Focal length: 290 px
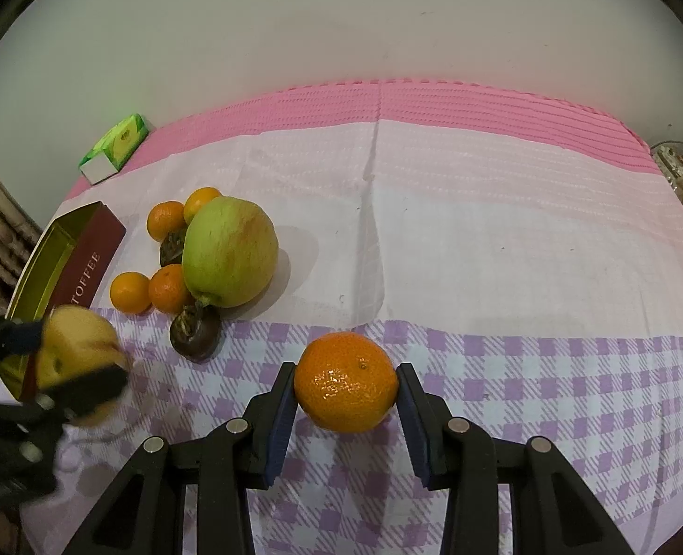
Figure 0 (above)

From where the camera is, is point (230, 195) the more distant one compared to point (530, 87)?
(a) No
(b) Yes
(a)
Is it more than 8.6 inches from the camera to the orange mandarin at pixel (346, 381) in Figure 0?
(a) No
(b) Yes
(a)
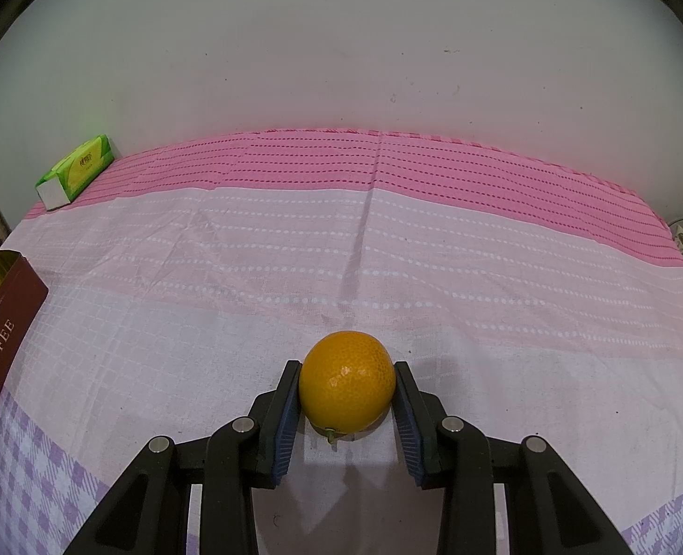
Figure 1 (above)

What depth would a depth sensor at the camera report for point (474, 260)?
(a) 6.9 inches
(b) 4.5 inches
(a)
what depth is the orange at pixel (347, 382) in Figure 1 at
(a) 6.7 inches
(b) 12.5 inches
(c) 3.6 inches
(c)
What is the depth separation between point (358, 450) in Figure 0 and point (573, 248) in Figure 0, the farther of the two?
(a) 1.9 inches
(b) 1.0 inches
(a)
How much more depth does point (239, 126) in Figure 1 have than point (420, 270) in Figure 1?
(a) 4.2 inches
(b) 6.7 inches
(b)
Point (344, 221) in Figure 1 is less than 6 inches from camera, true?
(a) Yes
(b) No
(b)
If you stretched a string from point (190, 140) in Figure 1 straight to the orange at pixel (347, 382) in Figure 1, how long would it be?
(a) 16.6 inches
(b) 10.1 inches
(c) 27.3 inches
(a)
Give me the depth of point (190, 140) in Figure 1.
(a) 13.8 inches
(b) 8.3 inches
(a)
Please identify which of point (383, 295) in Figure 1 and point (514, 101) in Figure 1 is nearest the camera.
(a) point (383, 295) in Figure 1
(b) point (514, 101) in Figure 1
(a)
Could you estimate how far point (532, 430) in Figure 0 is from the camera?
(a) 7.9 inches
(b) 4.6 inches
(b)
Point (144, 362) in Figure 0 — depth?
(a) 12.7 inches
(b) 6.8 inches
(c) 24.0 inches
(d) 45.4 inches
(b)
